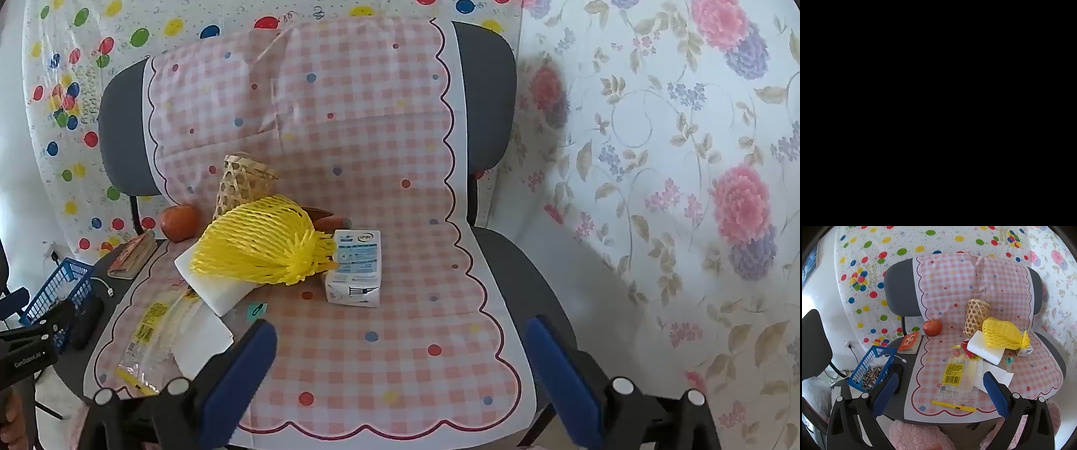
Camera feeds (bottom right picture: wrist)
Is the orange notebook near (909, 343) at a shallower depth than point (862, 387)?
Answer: No
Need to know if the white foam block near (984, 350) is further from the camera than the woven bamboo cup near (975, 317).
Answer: No
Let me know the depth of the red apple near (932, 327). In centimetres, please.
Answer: 43.9 centimetres
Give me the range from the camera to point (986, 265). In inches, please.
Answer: 12.8 inches
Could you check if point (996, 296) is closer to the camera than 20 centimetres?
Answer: No
